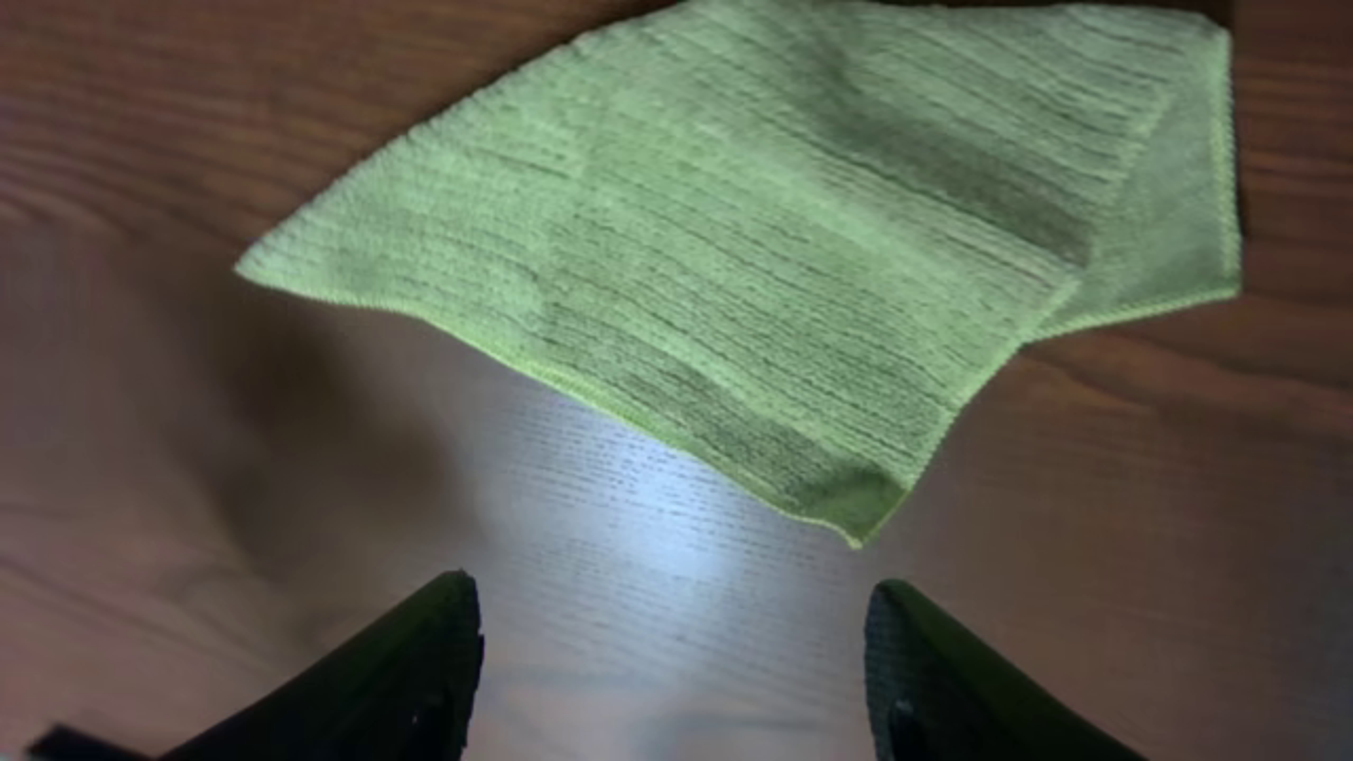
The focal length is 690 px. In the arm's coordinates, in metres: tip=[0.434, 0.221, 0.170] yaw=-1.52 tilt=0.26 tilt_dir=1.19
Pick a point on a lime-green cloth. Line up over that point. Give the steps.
Lime-green cloth: pixel (804, 235)
Spot straight below the gripper: (783, 331)
Error right in the picture ≈ 0.006 m
Error up in the picture ≈ 0.036 m
Picture right, in the arm's axes = (cos(yaw), sin(yaw)) = (cos(-1.52), sin(-1.52)) = (0.051, -0.999)
Picture up, in the arm's axes = (-sin(yaw), cos(yaw)) = (0.999, 0.051)
Move = error right · picture right + error up · picture up = 0.006 · (0.051, -0.999) + 0.036 · (0.999, 0.051) = (0.036, -0.004) m
Goal = tip + move = (0.434, 0.221) + (0.036, -0.004) = (0.470, 0.217) m
Length of the move = √(0.036² + (-0.004)²) = 0.036 m
Already lined up (within 0.02 m)? 0.036 ≥ 0.02, so no
